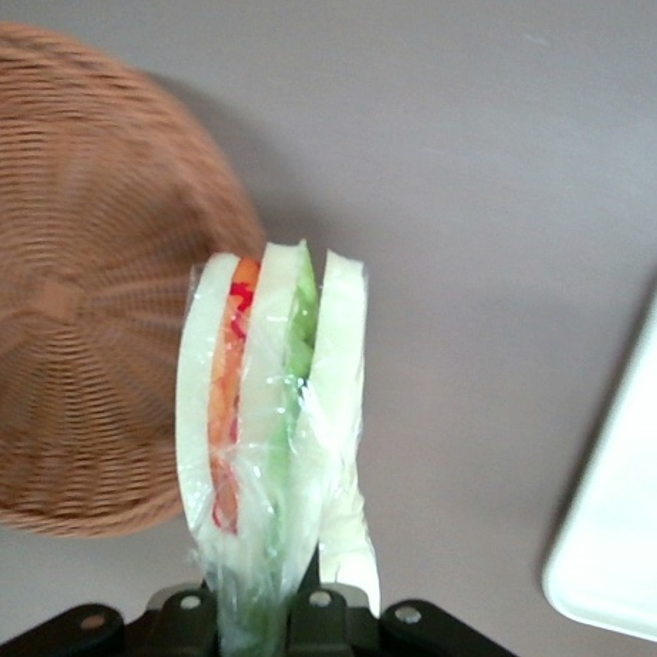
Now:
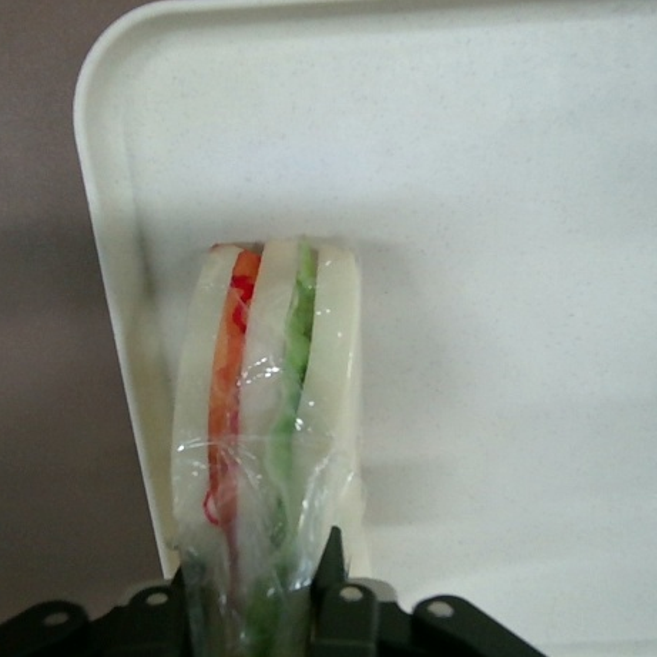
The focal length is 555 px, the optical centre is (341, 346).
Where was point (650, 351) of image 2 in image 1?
out of view
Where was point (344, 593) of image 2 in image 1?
on the gripper
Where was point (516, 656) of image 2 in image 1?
on the gripper
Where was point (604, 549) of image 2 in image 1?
out of view
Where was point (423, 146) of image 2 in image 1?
out of view
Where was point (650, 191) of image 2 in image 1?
out of view
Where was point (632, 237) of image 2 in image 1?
out of view
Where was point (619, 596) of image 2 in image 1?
out of view
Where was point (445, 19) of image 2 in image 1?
out of view
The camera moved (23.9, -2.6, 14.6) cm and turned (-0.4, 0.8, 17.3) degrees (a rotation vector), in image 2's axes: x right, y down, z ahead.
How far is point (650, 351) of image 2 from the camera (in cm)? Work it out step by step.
Match in image 1: out of view, so can't triangulate
Estimated depth ≈ 19.5 cm
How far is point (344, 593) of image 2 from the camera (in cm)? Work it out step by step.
Match in image 1: it moves with the camera, so can't triangulate
Estimated depth ≈ 11.9 cm
